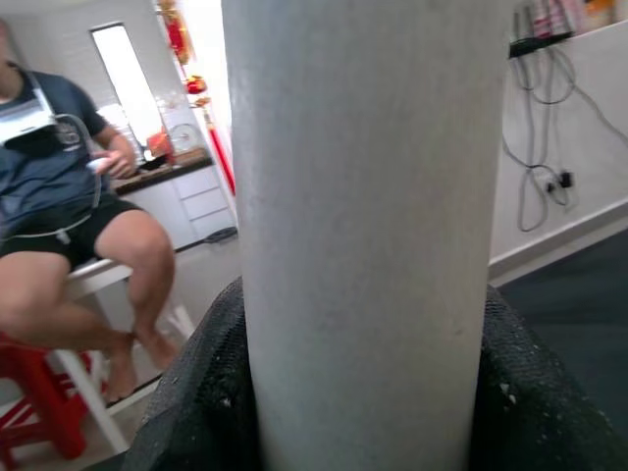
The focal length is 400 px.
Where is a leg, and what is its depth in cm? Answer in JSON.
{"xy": [364, 226], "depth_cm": 5.2}
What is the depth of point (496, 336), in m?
0.065
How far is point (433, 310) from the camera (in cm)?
5.4
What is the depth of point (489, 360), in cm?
6.2
